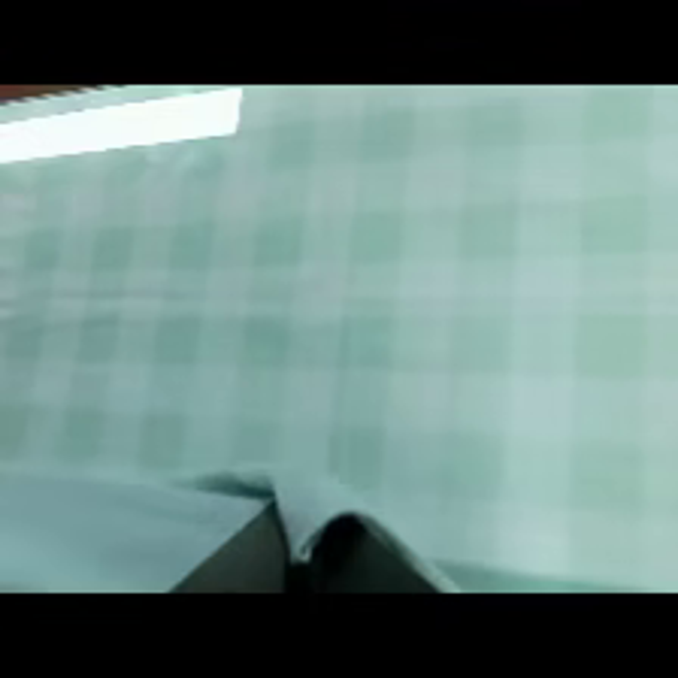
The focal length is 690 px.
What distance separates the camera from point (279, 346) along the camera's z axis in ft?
1.66

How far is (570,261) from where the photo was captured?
44.5cm

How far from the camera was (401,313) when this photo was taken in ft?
1.56

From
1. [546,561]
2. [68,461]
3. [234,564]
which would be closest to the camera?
[234,564]

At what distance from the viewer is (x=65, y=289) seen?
1.959ft

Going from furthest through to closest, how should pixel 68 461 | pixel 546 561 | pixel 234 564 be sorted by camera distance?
pixel 68 461, pixel 546 561, pixel 234 564

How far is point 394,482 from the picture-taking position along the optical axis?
454mm

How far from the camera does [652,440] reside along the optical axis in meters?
0.40

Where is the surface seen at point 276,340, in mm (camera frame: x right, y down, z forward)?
(-13, -27, 508)

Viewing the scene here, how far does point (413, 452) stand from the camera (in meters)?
0.45

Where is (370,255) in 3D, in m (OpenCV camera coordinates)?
(0.055, -0.087, 0.498)

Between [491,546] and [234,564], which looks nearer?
[234,564]

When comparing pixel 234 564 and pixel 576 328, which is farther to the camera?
pixel 576 328

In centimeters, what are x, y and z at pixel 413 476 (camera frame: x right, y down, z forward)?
(7.7, 6.5, 45.0)

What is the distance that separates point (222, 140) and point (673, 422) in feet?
1.28

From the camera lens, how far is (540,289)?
448 millimetres

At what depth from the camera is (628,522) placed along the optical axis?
394 millimetres

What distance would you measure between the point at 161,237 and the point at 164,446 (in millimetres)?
173

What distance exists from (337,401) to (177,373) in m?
0.13

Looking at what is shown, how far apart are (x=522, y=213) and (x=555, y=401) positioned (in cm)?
13.0

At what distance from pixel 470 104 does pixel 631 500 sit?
0.937 ft

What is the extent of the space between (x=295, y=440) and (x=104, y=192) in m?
0.29

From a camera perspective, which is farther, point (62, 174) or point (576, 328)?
point (62, 174)
